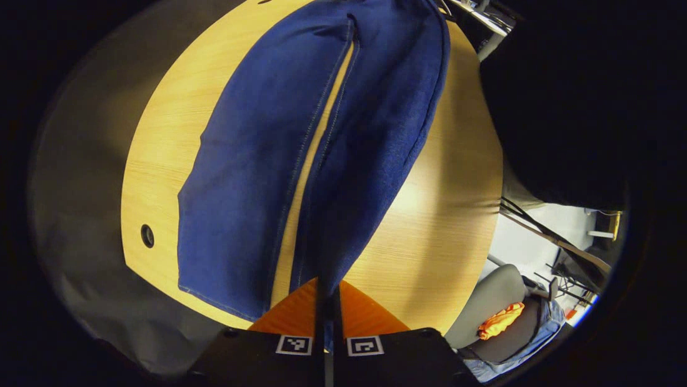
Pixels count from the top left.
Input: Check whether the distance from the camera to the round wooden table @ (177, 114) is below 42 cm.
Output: Yes.
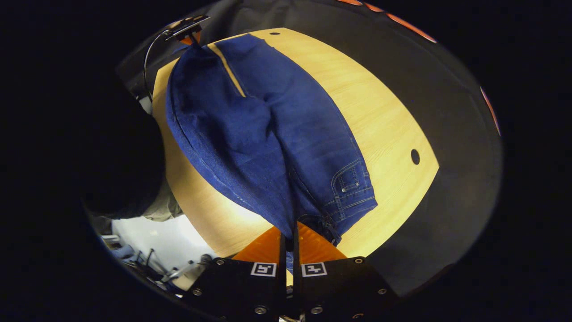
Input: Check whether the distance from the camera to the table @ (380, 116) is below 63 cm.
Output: Yes.
